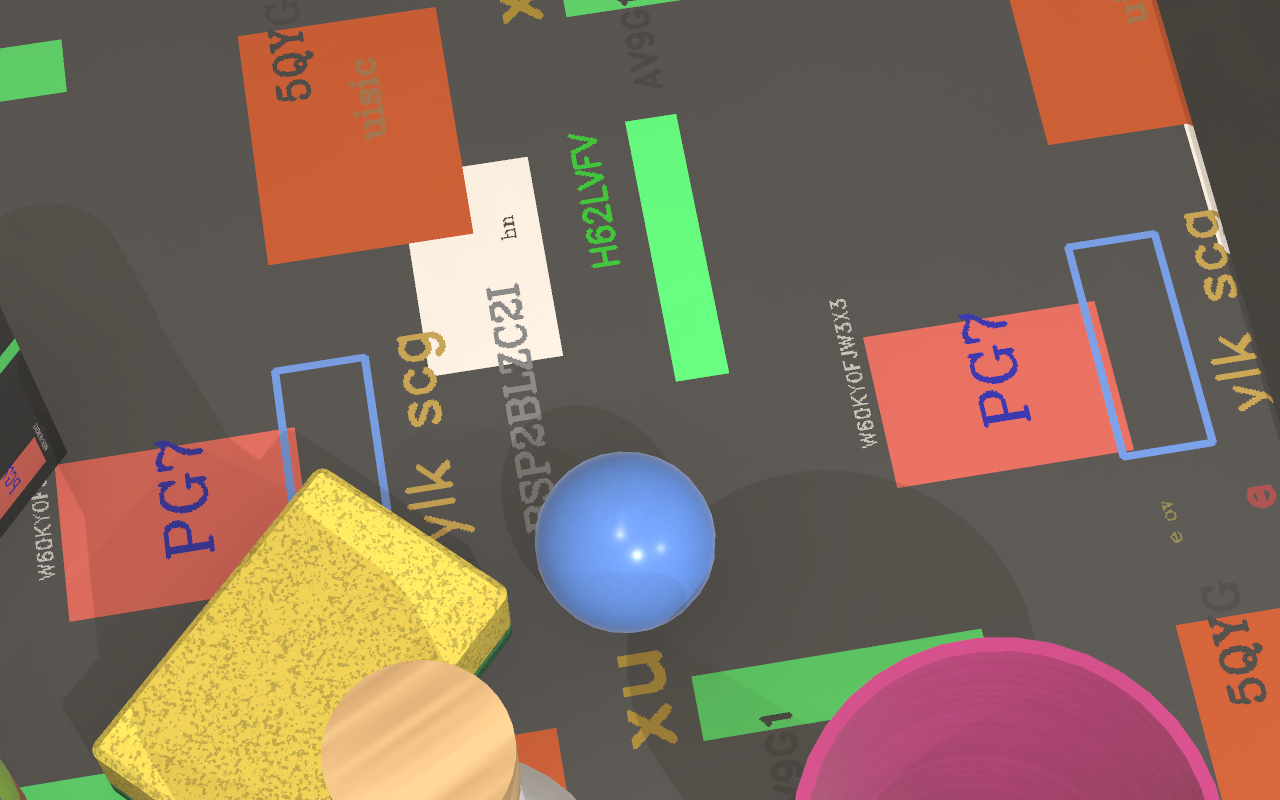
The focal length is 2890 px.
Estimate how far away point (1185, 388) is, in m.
0.723
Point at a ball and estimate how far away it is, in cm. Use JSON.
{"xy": [625, 542], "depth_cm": 66.2}
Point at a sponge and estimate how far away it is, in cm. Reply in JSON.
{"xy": [297, 650], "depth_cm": 66.5}
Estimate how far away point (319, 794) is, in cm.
65.0
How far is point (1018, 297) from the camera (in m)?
0.734
